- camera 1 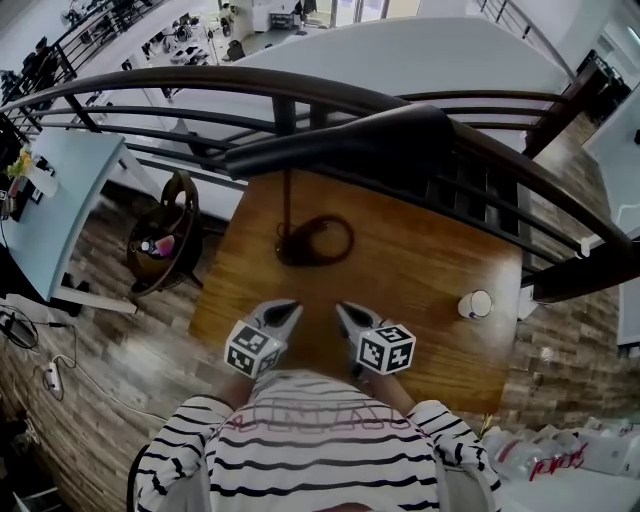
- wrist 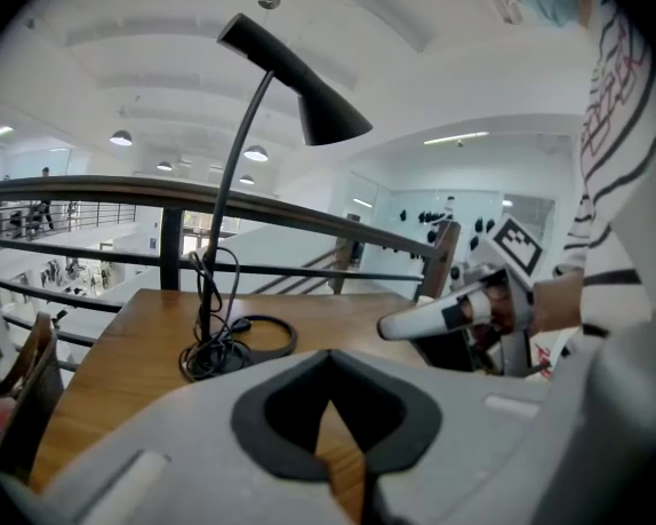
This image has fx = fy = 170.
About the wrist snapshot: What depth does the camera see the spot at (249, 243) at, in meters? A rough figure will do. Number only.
2.0
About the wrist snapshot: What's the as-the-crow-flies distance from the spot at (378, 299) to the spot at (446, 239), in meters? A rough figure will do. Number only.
1.0
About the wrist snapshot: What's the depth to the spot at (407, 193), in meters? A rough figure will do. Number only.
3.8
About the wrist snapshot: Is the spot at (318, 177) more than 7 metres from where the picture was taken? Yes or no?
no
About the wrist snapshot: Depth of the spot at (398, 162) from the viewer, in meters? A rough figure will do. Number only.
4.0
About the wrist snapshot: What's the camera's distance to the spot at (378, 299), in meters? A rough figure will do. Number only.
0.7
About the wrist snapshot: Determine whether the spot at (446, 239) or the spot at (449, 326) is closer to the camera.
spot at (449, 326)
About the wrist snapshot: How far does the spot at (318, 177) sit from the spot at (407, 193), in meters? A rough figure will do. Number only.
2.2
